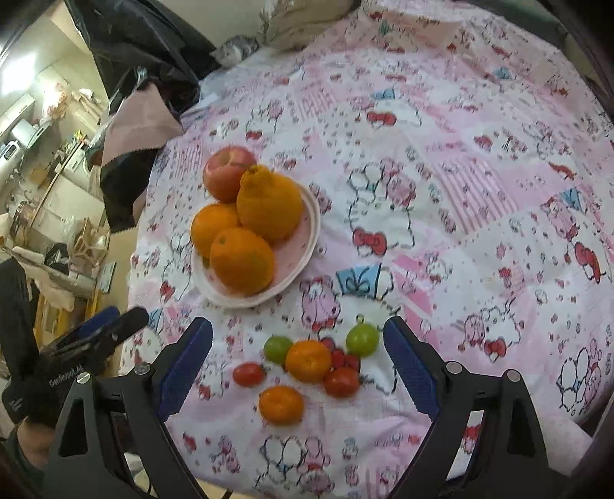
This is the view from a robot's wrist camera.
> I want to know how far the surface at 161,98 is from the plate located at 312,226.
approximately 698 millimeters
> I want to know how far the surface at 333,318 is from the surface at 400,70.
approximately 519 millimeters
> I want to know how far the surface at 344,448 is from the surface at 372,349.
approximately 105 millimeters
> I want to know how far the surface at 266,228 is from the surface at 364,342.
approximately 166 millimeters
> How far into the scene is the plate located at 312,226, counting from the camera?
approximately 282 millimeters
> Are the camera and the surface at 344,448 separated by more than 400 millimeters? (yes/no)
no
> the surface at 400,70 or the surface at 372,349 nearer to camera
the surface at 372,349
